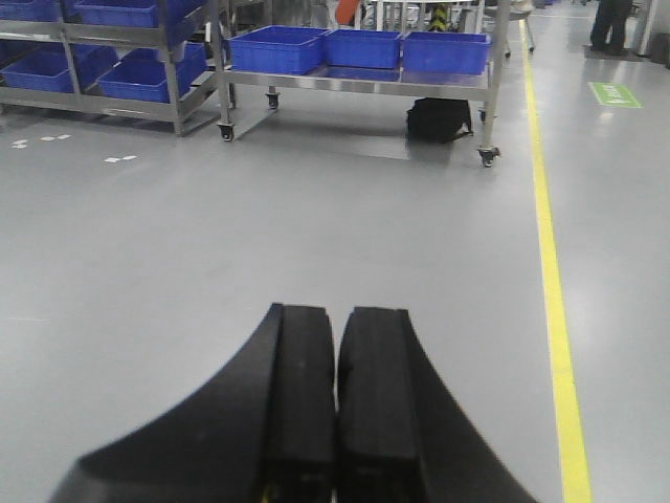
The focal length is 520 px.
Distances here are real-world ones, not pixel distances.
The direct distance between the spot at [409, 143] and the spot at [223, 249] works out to 1.4 meters.
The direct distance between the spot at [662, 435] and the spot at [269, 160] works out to 2.0 meters.
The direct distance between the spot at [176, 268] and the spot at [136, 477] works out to 1.8 meters.
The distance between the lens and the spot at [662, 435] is 1.2 meters.
